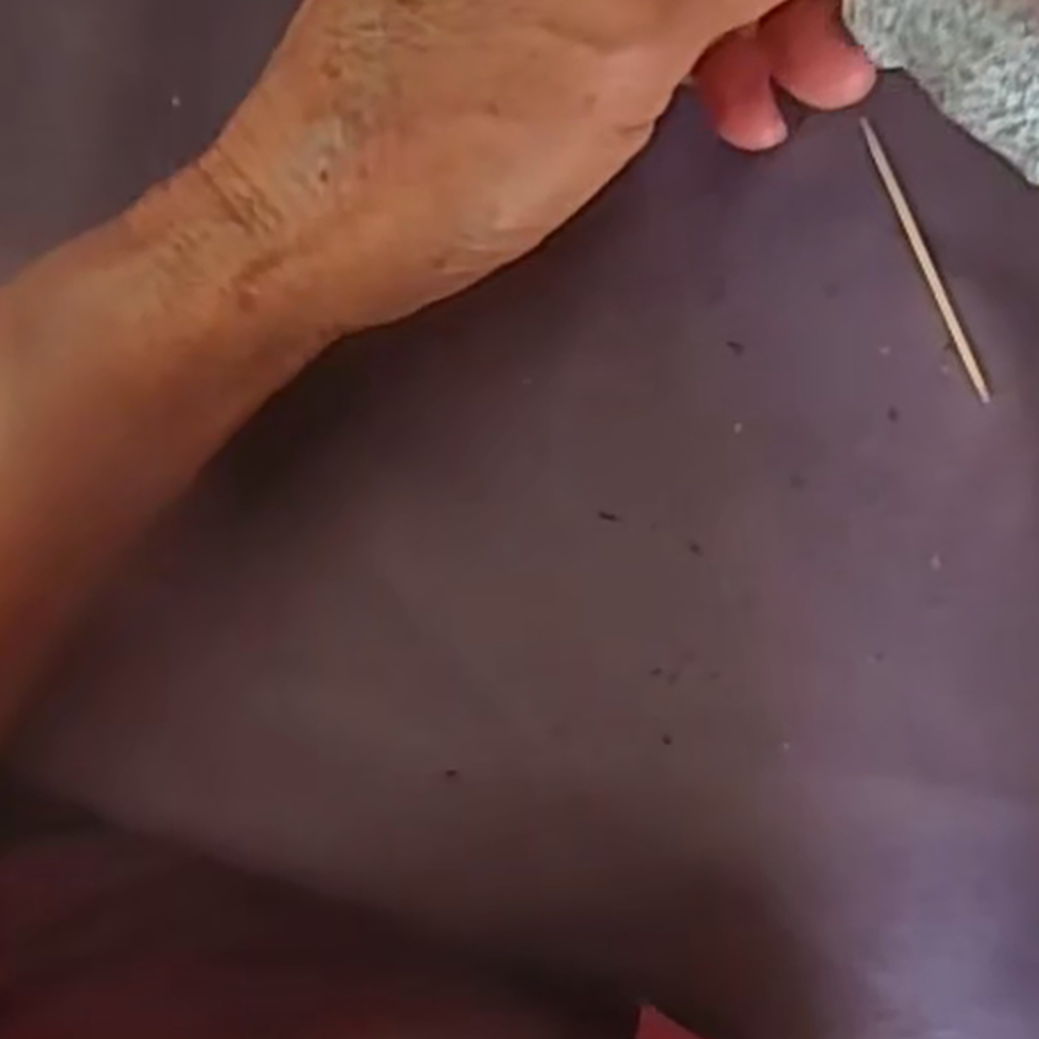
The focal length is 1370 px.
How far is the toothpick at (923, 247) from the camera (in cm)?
27.6
